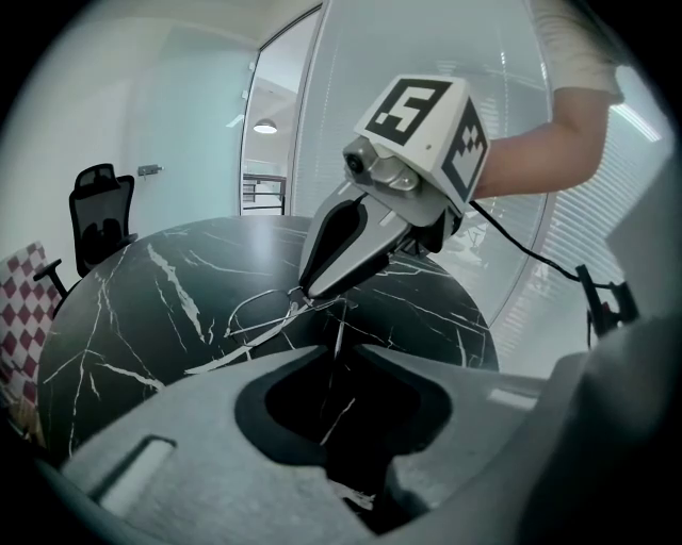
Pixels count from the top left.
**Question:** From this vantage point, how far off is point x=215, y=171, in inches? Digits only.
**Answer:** 45.4

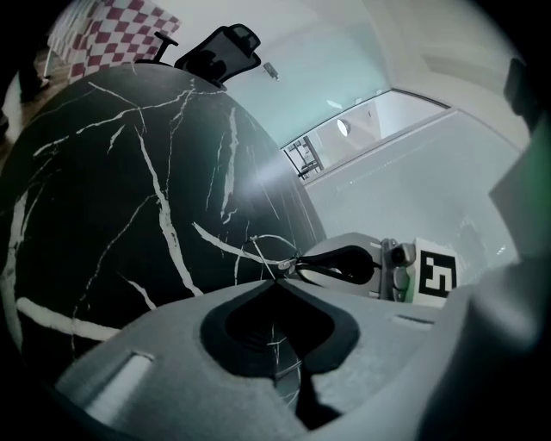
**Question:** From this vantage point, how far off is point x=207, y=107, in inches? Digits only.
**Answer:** 7.6

